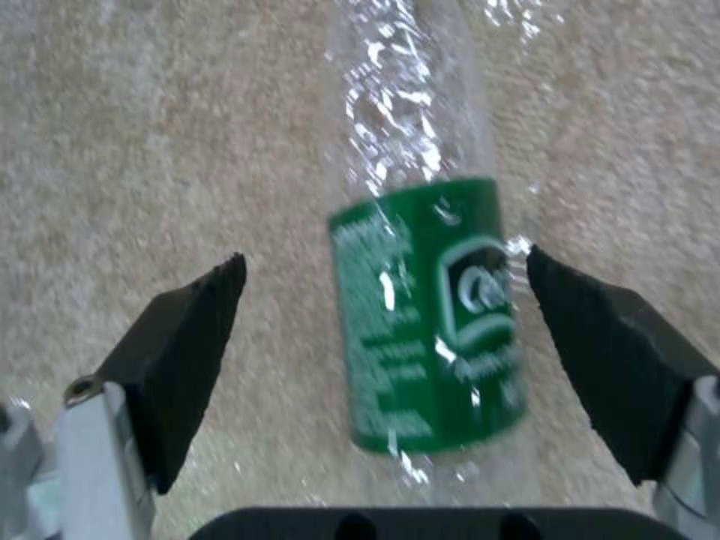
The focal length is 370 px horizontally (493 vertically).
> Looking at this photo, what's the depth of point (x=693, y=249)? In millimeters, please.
approx. 162 millimetres
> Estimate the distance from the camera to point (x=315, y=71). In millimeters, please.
approx. 168 millimetres
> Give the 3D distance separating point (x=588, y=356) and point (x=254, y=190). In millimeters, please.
approx. 140 millimetres
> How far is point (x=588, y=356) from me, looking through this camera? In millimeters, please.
approx. 98 millimetres
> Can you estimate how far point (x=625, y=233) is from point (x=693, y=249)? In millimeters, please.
approx. 30 millimetres
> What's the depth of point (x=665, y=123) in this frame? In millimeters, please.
approx. 162 millimetres
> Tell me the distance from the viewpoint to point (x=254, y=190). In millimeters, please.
approx. 171 millimetres
